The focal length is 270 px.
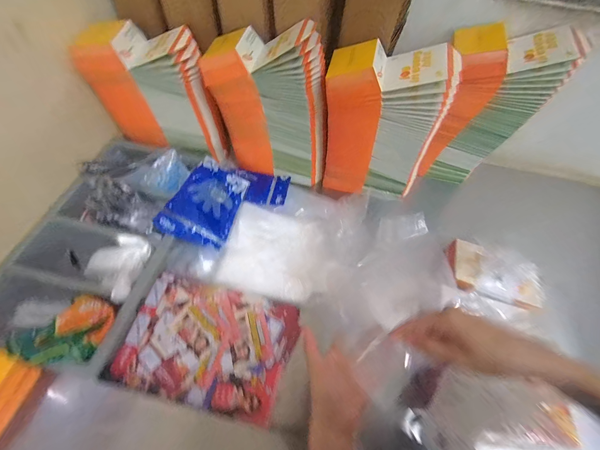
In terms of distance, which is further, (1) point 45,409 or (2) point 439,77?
(1) point 45,409

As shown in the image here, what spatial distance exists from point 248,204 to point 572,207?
106.6 cm

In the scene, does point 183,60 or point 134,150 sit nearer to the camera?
point 183,60

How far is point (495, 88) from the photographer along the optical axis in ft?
1.84

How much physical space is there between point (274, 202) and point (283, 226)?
0.07m

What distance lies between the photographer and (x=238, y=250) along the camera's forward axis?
611mm

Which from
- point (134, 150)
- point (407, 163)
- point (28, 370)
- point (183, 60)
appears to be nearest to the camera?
point (28, 370)

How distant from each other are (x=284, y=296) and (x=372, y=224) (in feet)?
0.87

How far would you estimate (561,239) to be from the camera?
39.29 inches

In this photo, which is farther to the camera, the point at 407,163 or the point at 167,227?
the point at 407,163

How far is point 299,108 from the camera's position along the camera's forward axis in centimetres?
57.8

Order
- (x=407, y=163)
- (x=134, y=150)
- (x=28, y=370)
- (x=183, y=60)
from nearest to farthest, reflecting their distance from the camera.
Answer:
1. (x=28, y=370)
2. (x=183, y=60)
3. (x=407, y=163)
4. (x=134, y=150)

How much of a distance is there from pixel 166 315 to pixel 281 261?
255 mm

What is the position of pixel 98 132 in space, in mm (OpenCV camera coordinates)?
(-492, -226, 661)

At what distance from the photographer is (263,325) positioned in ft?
1.75

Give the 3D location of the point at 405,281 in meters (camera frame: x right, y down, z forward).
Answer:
(0.246, 0.132, 0.633)

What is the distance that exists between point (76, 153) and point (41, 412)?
56.3cm

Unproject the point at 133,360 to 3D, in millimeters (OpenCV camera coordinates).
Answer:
(-301, 245, 489)

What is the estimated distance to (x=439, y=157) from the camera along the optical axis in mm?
755

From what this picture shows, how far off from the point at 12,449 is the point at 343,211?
818 mm

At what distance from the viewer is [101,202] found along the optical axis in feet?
1.76

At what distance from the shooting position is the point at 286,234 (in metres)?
0.65

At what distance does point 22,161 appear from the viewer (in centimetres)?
54.1
